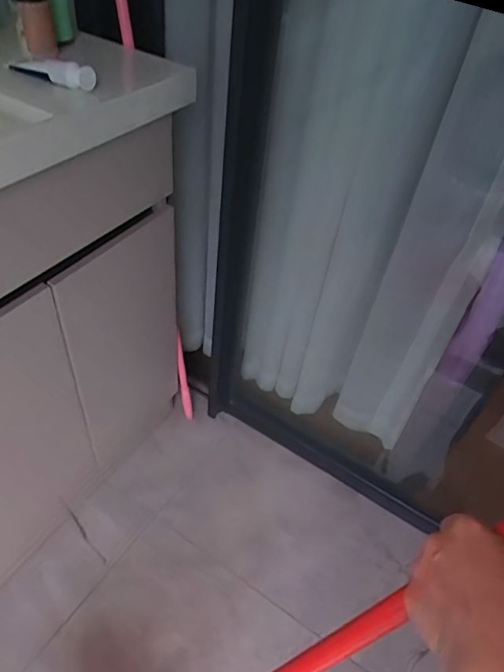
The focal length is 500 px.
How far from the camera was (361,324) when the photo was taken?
1641 mm

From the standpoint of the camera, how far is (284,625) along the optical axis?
1.08m

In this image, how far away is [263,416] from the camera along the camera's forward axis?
53.69 inches

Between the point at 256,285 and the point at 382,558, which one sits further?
the point at 256,285

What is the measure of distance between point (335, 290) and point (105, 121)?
0.97 m

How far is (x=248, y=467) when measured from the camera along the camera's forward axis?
4.322 feet

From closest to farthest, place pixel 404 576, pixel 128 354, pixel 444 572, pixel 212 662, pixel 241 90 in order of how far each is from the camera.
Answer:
1. pixel 444 572
2. pixel 241 90
3. pixel 212 662
4. pixel 404 576
5. pixel 128 354

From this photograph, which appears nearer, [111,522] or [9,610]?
[9,610]

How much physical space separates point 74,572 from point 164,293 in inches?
26.93

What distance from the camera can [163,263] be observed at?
1234 mm

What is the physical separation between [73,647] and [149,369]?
64.0 cm

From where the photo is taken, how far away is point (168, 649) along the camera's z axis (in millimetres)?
1012

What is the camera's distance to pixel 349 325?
1.65 metres

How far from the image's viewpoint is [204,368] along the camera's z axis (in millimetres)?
1499

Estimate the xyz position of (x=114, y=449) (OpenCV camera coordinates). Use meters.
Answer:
(-0.355, 0.294, 1.287)

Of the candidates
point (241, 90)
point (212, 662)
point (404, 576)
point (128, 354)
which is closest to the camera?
point (241, 90)

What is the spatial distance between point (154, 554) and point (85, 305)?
60.3 centimetres

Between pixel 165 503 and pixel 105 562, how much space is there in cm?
19.0

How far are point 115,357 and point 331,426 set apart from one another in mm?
599

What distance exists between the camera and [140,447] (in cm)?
132.4

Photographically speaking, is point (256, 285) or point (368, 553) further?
point (256, 285)

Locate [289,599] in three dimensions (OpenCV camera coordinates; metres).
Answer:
(0.084, 0.592, 1.116)

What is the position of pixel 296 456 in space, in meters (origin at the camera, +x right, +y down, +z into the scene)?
(0.121, 0.328, 1.357)
